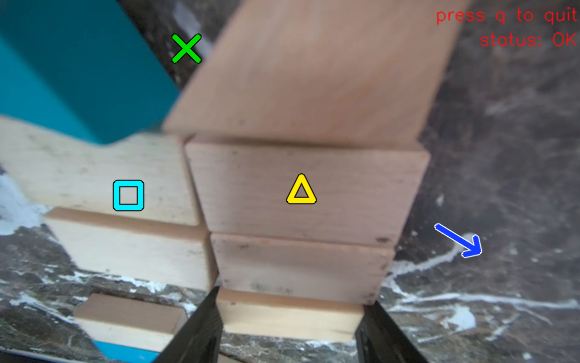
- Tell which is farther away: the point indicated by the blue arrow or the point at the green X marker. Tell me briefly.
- My answer is the point indicated by the blue arrow.
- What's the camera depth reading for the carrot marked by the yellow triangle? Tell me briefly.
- 5.3 centimetres, roughly.
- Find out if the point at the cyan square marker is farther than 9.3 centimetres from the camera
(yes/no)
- no
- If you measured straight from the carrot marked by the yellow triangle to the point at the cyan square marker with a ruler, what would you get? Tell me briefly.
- Estimated: 5.3 centimetres.
